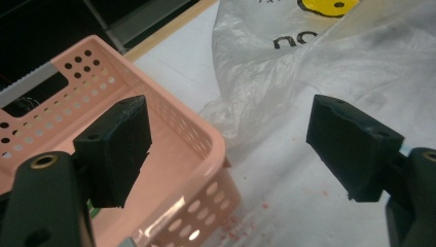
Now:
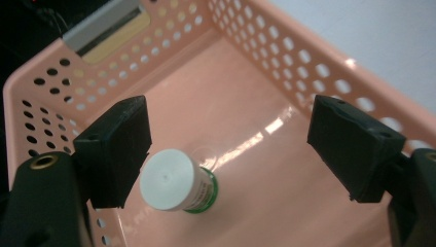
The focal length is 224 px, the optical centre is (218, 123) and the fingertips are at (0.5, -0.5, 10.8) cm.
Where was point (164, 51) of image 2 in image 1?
[84, 105]
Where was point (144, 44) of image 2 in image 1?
[66, 100]
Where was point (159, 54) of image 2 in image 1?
[81, 106]
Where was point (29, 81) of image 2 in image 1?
out of view
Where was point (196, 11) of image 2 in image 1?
[108, 74]
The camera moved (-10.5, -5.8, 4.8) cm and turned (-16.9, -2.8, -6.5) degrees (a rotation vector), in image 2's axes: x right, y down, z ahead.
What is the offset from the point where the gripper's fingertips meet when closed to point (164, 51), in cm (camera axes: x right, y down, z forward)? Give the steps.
Same point in image 1: (84, 105)
Lens distortion: small
Corrected for the turn = (84, 105) rotated by (16.9, 2.8, 6.5) degrees = (95, 21)
Shift in x = 95 - 164 = -69 px
Pixels from centre = 95 - 218 = -123 px
Depth = (focal length · move right - pixels from centre · move ahead) / shift = (224 · (-10.5) - (-123) · 4.8) / (-69) = (-2352 - (-590.4)) / (-69) = -1761.6 / (-69) = 25.5 cm
Right of the camera = (x - centre x) · depth / focal length = (164 - 218) · 25.5 / 224 = -6.1 cm
Down from the camera = (y - centre y) · depth / focal length = (51 - 123) · 25.5 / 224 = -8.2 cm
From the fingertips = (right, down, depth) - fingertips = (-6.1, -8.2, 25.5) - (0.5, -0.5, 10.8) = (-6.6, -7.7, 14.7) cm
Between the fingers? no
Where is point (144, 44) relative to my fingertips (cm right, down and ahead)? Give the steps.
Same point in image 1: (66, 100)
Lens distortion: small
Corrected for the turn = (66, 100) rotated by (16.9, 2.8, 6.5) degrees = (77, 13)
Shift in x = 77 - 144 = -67 px
Pixels from centre = 77 - 218 = -141 px
Depth = (focal length · move right - pixels from centre · move ahead) / shift = (224 · (-10.5) - (-141) · 4.8) / (-67) = (-2352 - (-676.8)) / (-67) = -1675.2 / (-67) = 25.0 cm
Right of the camera = (x - centre x) · depth / focal length = (144 - 218) · 25.0 / 224 = -8.3 cm
Down from the camera = (y - centre y) · depth / focal length = (44 - 123) · 25.0 / 224 = -8.8 cm
From the fingertips = (right, down, depth) - fingertips = (-8.3, -8.8, 25.0) - (0.5, -0.5, 10.8) = (-8.8, -8.3, 14.2) cm
Between the fingers? no
